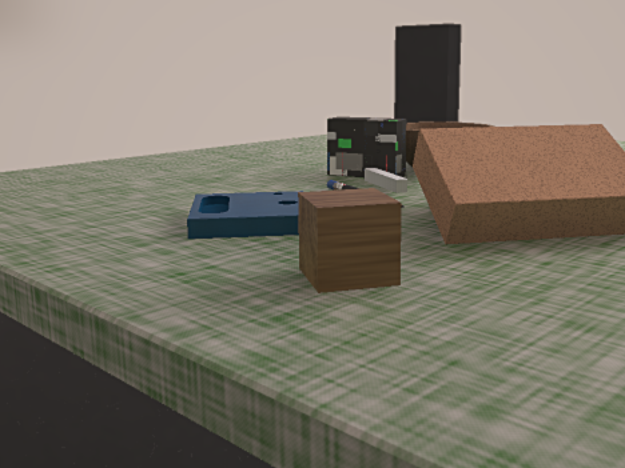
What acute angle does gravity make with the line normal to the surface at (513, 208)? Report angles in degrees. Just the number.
63
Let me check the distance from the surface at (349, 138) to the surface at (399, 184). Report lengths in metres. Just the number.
0.101
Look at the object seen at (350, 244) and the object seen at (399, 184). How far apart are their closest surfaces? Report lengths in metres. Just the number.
0.212
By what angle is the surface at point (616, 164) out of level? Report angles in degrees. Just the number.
28
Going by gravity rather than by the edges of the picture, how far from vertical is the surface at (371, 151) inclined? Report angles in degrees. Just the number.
0
